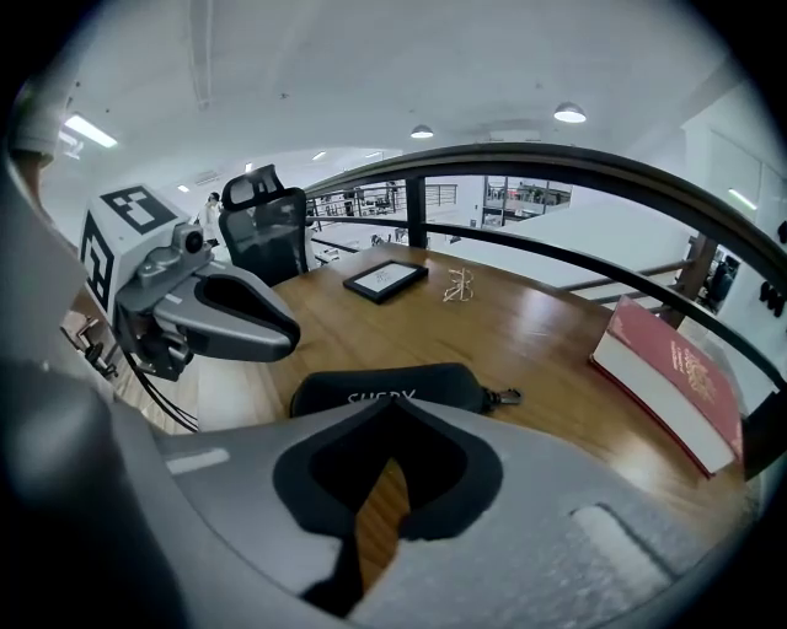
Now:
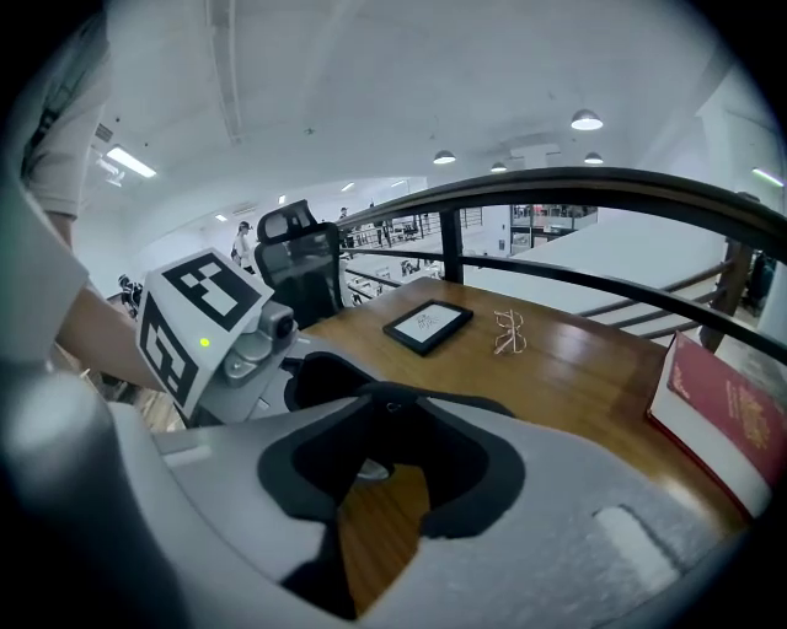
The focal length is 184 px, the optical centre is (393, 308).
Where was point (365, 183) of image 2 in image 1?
[338, 153]
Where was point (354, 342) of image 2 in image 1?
[315, 296]
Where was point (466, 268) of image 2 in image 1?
[430, 236]
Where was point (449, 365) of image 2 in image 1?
[402, 311]
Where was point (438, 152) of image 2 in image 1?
[416, 127]
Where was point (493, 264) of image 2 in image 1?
[453, 231]
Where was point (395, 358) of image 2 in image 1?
[353, 307]
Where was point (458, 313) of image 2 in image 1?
[414, 270]
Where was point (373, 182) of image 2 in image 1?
[346, 152]
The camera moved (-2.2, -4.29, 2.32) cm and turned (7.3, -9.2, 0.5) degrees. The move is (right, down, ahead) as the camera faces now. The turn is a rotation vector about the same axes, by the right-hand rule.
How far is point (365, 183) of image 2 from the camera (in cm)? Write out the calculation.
In image 1: (338, 153)
Lens distortion: too large to triangulate
Depth by eye ≈ 435.3 cm
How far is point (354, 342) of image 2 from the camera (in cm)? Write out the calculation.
In image 1: (315, 296)
Lens distortion: small
With the camera's turn undone = (315, 296) rotated by (-7.3, 9.2, -0.5) degrees = (348, 320)
Disparity in y = 320 - 342 = -22 px
Pixels from centre = 320 - 308 = 12 px
Depth = (focal length × move down - pixels from centre × move ahead) / disparity = (184 × (-4.29) - 12 × 2.32) / (-22) = (-789.36 - 27.84) / (-22) = -817.2 / (-22) = 37.1 cm
